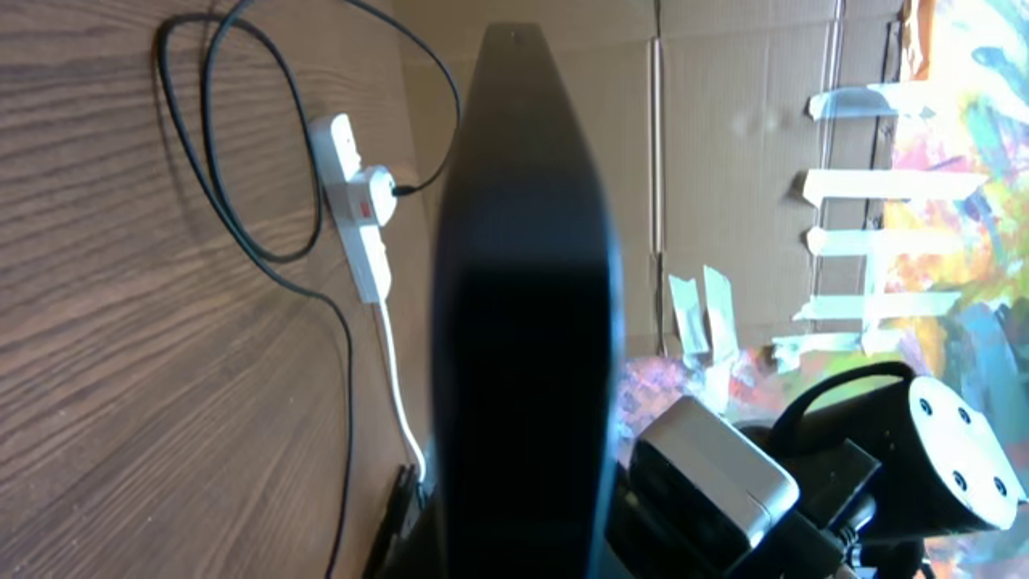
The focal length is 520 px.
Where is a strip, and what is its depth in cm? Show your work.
Pixel: (844, 184)
Edges: (804, 188), (978, 188)
Size in pixels = 978 - 804 = 174 px
Physical size ≈ 33.9 cm
Distance = focal length × physical size / size in pixels = 520 × 33.9 / 174 = 101.3 cm
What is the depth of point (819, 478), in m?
0.16
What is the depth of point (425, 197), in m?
0.96
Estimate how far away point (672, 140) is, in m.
0.95
